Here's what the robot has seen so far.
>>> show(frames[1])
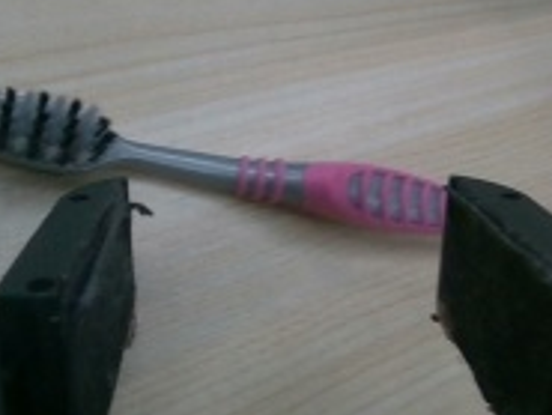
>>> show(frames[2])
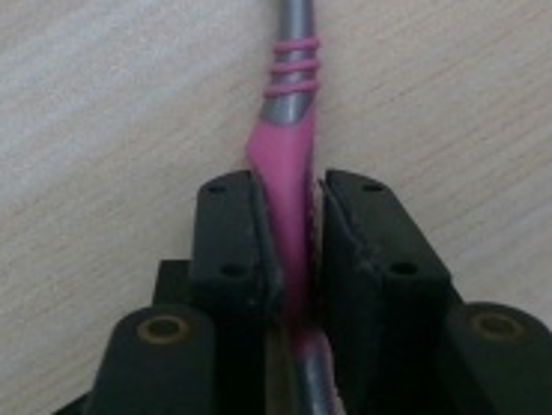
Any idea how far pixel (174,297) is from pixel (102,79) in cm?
4.7
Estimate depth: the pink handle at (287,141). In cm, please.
9.3
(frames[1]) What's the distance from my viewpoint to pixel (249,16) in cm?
15.4
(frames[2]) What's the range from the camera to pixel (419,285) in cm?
7.2
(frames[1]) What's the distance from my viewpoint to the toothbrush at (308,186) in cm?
13.6
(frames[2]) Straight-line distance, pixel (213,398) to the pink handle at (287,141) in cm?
4.3
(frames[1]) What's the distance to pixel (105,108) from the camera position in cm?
13.3
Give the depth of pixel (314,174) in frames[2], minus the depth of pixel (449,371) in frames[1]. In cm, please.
-3.3
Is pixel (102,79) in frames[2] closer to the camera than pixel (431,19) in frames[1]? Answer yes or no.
Yes
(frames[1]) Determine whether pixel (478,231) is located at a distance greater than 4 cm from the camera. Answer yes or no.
Yes
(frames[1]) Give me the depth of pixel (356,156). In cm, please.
15.1
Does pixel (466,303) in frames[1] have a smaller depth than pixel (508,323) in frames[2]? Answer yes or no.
No
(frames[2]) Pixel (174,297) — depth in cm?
8.4
